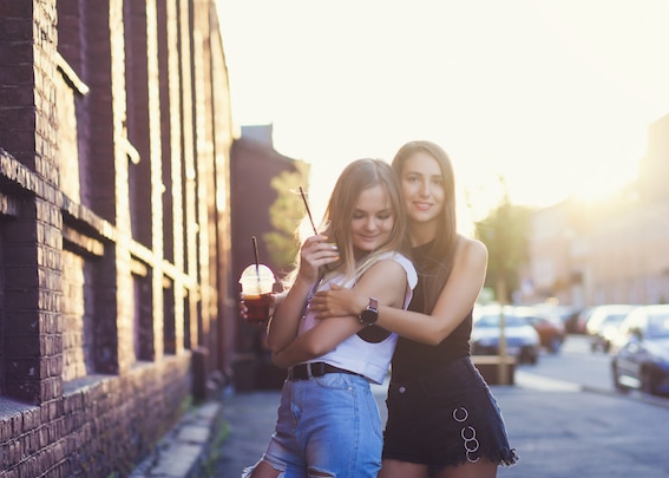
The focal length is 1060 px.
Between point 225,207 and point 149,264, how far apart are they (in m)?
16.0

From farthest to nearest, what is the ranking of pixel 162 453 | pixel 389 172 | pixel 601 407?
1. pixel 601 407
2. pixel 162 453
3. pixel 389 172

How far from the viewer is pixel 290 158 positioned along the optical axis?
3584 cm

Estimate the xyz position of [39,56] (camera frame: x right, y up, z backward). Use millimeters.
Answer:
(-1215, 753, -4344)

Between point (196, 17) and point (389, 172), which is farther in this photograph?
point (196, 17)

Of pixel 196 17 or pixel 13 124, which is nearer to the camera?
pixel 13 124

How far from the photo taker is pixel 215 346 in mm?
18311

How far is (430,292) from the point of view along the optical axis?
4.02 meters

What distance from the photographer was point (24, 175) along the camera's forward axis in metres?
3.93

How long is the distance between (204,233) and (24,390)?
11778mm

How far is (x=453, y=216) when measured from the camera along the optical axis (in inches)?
161

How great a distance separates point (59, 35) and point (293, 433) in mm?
3755

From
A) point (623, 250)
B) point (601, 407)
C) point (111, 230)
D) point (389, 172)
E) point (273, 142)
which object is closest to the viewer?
point (389, 172)

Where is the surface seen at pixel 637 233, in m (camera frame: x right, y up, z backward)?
(16.56, 0.32, -57.95)

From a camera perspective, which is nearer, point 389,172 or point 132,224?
point 389,172

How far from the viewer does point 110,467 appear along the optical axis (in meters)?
5.89

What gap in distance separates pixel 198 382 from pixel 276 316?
30.9ft

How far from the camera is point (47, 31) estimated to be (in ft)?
14.9

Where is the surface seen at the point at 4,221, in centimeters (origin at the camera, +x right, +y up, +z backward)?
(-127, 7, -407)

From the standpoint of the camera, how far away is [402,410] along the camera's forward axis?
4.09 m

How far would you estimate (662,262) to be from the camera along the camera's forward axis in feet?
174

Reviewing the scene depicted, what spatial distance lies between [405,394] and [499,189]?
20264 mm

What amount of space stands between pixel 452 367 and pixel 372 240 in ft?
2.18
